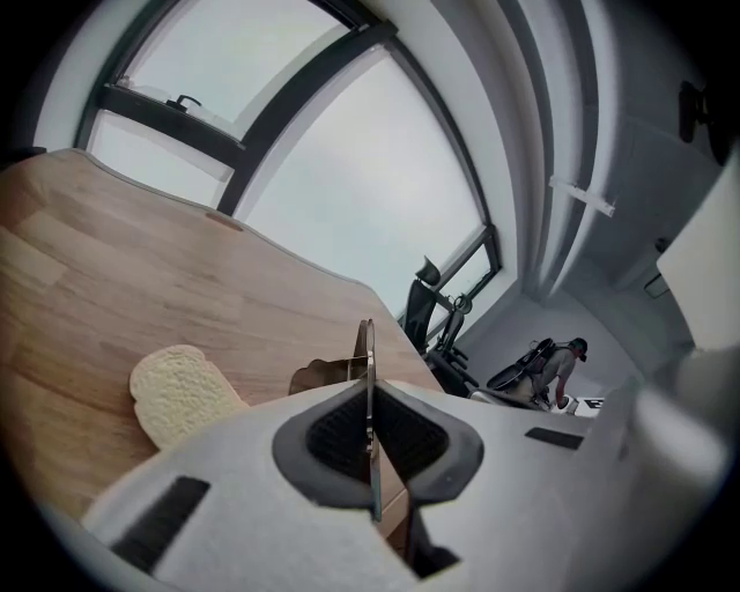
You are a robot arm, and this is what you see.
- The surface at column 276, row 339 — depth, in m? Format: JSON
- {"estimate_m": 0.27}
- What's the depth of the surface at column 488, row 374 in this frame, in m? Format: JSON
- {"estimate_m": 2.43}
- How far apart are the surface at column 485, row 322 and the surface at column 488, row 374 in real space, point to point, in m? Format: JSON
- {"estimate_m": 0.92}
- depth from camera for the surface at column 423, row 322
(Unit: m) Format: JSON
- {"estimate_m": 1.35}
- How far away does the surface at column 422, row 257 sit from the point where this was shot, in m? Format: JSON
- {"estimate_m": 1.40}
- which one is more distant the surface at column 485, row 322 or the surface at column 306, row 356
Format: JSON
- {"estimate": "surface at column 485, row 322"}
